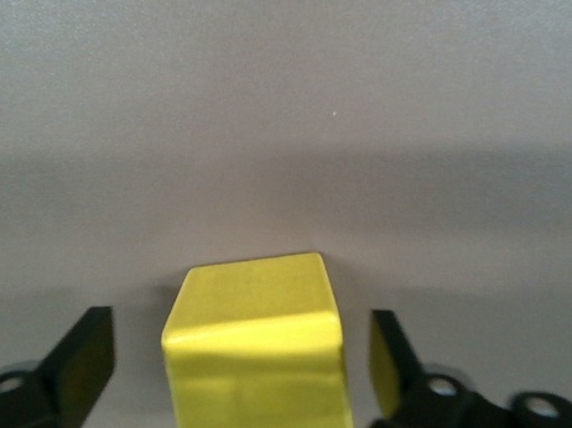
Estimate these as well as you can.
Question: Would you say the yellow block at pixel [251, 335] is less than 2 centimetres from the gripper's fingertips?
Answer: nope

